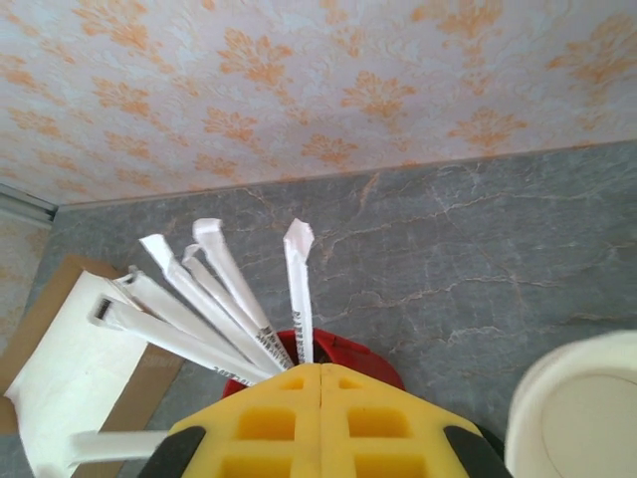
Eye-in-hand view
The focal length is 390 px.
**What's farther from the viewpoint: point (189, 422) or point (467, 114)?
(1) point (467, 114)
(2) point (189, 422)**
1

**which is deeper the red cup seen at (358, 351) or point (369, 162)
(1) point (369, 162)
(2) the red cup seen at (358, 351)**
1

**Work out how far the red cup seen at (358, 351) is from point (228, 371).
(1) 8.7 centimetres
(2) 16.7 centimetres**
1

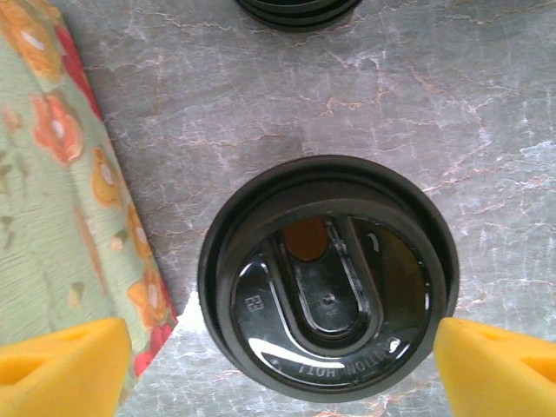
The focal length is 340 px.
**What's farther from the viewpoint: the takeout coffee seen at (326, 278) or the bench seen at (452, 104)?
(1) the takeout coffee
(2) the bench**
2

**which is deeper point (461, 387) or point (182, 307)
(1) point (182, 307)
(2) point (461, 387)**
1

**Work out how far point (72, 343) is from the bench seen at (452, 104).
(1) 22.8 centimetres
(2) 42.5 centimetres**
1

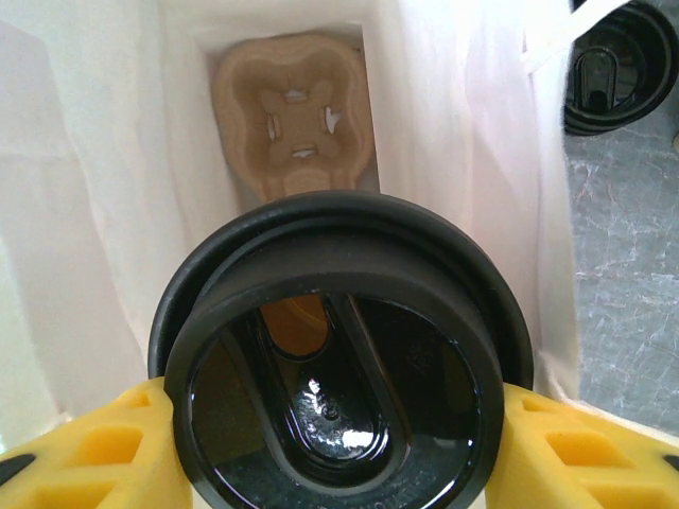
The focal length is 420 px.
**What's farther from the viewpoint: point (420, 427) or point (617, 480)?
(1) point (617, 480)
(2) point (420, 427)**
2

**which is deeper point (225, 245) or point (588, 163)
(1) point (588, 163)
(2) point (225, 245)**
1

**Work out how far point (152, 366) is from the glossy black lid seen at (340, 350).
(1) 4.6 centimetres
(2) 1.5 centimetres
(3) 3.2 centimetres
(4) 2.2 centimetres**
1

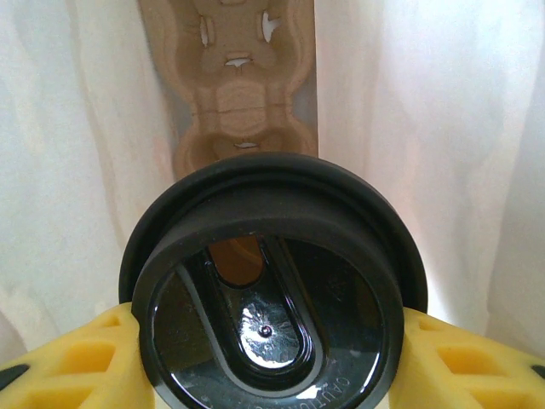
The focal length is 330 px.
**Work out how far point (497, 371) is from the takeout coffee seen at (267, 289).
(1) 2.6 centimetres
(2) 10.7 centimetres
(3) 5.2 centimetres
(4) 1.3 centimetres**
3

